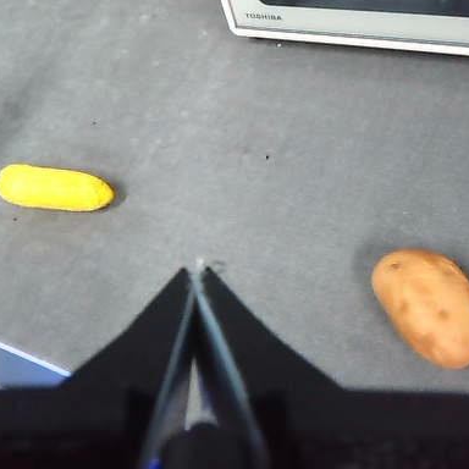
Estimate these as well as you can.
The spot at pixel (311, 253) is 0.0 centimetres above the table.
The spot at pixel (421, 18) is 6.2 centimetres above the table.
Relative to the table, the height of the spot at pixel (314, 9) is 6.4 centimetres.
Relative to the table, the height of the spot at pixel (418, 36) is 4.1 centimetres.
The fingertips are 32.9 centimetres off the table.
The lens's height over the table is 45.1 centimetres.
